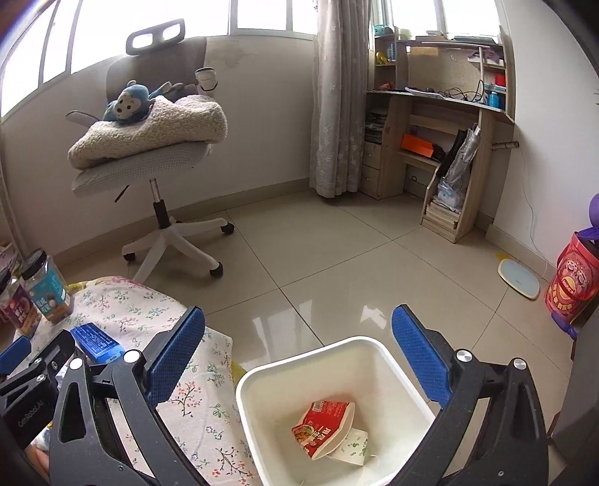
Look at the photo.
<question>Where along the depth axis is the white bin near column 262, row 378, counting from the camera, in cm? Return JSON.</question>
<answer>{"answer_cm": 28.5}</answer>
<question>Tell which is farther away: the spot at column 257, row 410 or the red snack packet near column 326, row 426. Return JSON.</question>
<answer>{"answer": "red snack packet near column 326, row 426"}</answer>
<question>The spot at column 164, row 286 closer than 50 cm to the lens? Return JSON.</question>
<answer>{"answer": false}</answer>
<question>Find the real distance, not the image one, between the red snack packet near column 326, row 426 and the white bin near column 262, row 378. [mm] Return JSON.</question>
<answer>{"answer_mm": 207}</answer>
